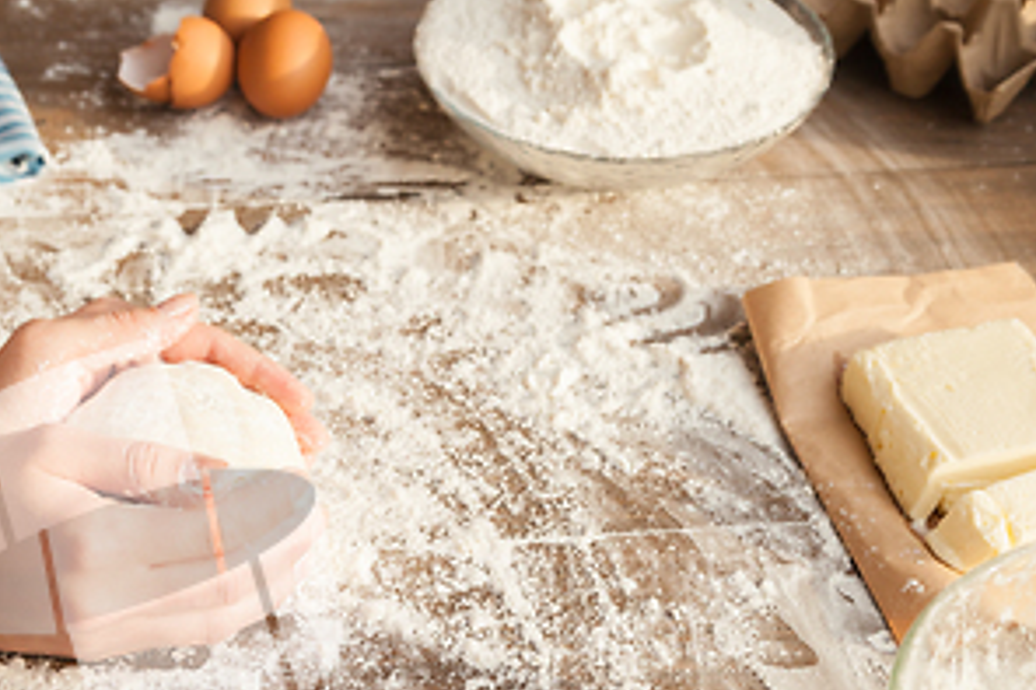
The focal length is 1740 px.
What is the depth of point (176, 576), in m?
0.587
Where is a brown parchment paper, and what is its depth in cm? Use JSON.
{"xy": [834, 436], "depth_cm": 65.5}
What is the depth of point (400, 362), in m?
0.688
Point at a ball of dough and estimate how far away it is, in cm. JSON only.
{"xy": [194, 415], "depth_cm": 60.0}
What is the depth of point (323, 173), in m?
0.775
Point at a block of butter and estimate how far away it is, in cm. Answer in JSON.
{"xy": [967, 411], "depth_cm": 62.3}
